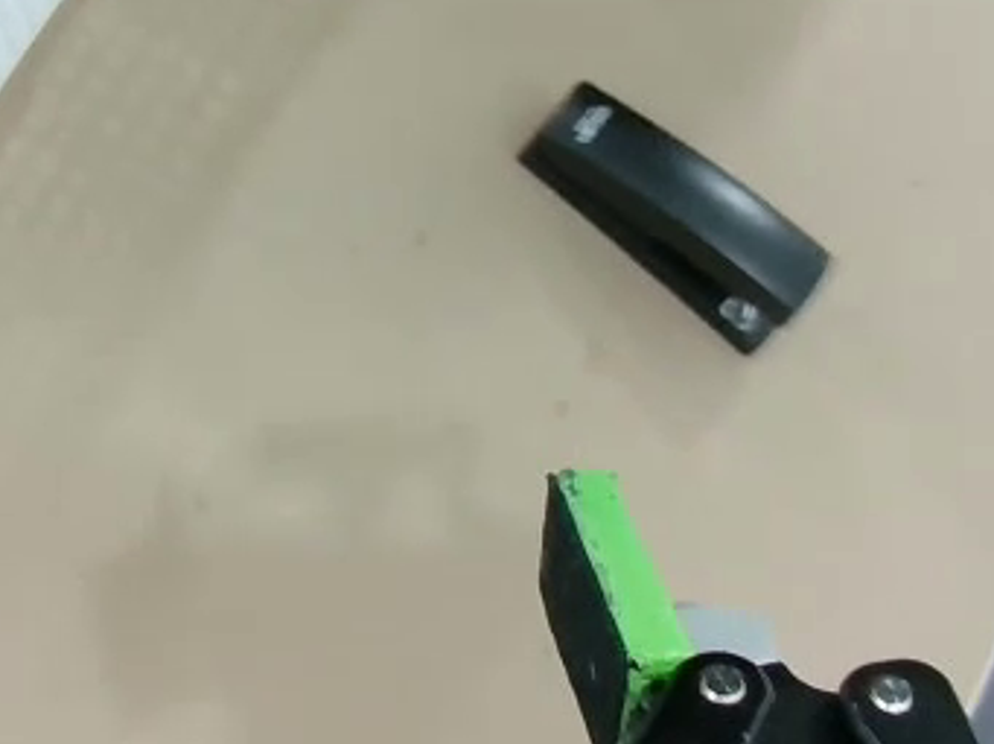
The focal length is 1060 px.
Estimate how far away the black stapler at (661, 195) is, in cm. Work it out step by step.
Real span ≈ 10.7 cm
Edge pixels: (561, 109), (794, 311)
Span in pixels = sqrt((794 - 561)^2 + (311 - 109)^2) = 308 px
Distance from the camera = focal length * real span / span in pixels = 1060 * 10.7 / 308 = 36.8 cm
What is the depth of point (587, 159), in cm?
35.9
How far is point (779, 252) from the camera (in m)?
0.340
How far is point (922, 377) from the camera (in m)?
0.390
